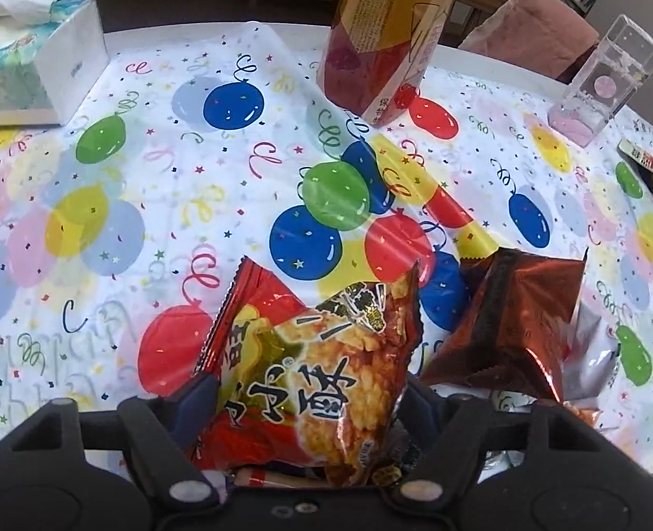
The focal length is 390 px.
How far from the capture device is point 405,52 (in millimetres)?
210

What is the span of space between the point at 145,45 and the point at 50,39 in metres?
0.110

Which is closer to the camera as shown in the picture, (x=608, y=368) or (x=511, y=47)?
(x=608, y=368)

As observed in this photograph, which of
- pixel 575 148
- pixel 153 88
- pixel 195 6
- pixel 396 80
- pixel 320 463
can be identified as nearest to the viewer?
pixel 320 463

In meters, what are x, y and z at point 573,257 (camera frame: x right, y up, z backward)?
(0.189, 0.009, -0.258)

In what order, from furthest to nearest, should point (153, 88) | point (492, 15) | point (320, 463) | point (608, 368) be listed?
point (492, 15) > point (153, 88) > point (608, 368) > point (320, 463)

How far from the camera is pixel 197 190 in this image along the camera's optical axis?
219 mm

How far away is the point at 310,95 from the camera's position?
253mm

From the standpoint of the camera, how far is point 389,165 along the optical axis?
0.237 metres

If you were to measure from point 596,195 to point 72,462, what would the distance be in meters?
0.399

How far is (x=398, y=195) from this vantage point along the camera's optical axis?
0.236 metres

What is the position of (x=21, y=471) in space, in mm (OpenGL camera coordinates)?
(-57, -38, -50)

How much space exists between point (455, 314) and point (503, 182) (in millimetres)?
123

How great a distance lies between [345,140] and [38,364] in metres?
0.225

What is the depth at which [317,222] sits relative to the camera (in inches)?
8.80

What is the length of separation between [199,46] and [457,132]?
0.221 meters

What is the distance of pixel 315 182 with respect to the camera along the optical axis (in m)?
0.236

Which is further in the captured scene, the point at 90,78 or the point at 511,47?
the point at 511,47

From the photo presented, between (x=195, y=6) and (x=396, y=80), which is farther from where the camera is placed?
(x=195, y=6)

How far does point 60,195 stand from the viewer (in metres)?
0.202

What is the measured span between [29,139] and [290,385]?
25.9cm

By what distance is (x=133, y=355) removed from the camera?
0.174 m

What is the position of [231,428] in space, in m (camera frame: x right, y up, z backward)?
(-0.034, -0.059, -0.131)
